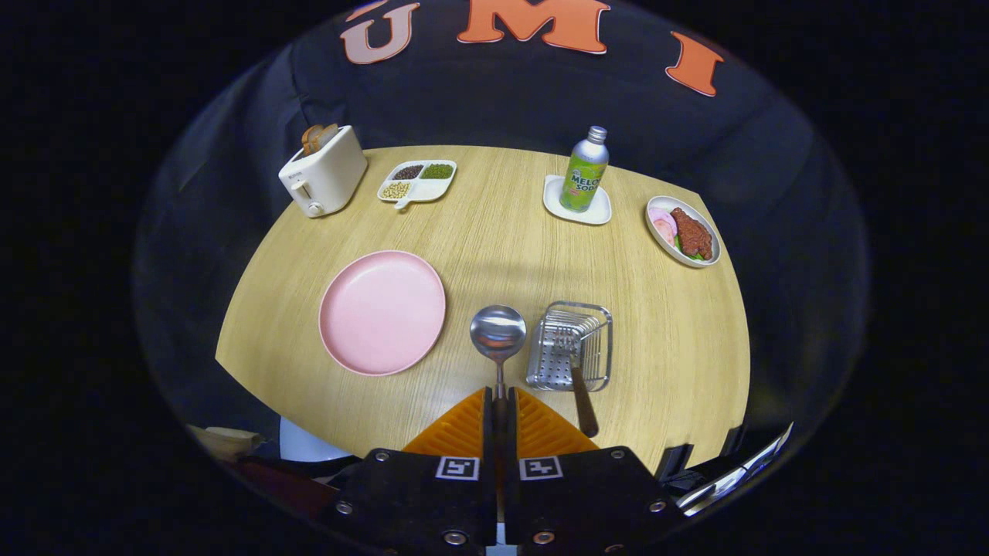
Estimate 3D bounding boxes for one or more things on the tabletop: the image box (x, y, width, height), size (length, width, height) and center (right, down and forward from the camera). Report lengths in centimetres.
- metal wire basket: [526, 301, 87, 91]; [13.8, 11.2, 3.4]; [10.2, 9.3, 30.6] cm
- pink plate: [319, 250, 127, 126]; [21.3, 20.2, 1.8]; [-17.4, 5.0, 34.5] cm

